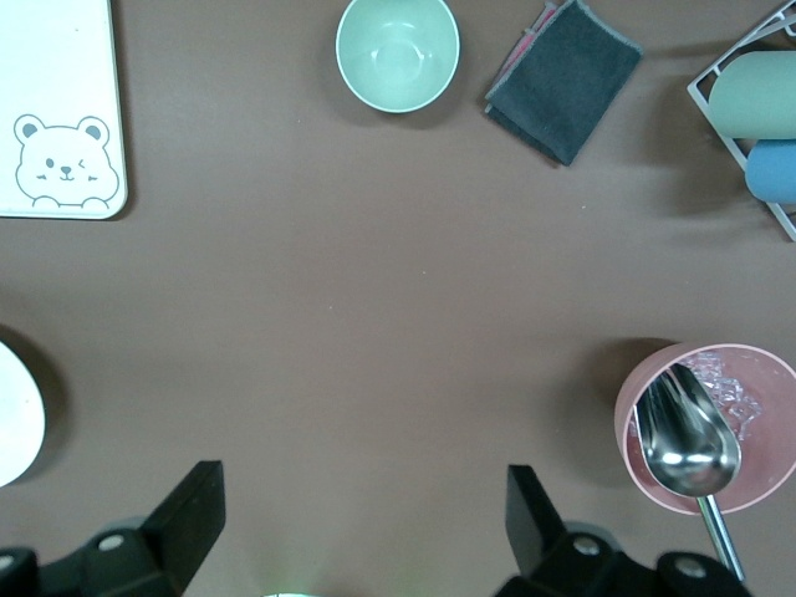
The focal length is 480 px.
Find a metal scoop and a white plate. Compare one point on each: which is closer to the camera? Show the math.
Metal scoop: at (689, 444), depth: about 52.4 cm
White plate: at (20, 398), depth: about 57.7 cm
Comparison: 52.4 < 57.7
Closer: metal scoop
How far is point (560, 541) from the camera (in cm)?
10.8
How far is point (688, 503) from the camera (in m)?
0.53
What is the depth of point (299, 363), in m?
0.58
